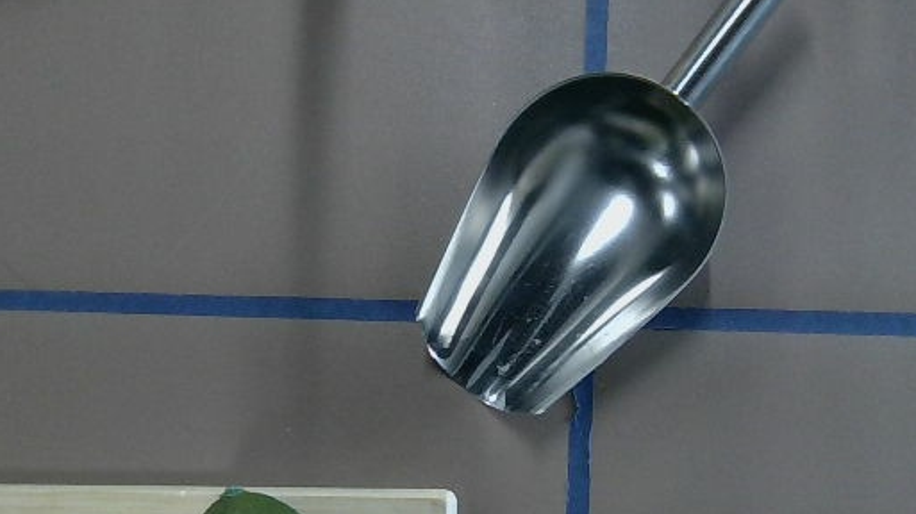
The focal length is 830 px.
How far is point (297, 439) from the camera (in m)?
0.381
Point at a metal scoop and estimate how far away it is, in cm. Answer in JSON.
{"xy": [595, 207], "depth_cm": 34.7}
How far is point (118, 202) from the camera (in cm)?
39.6
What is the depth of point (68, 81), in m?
0.403
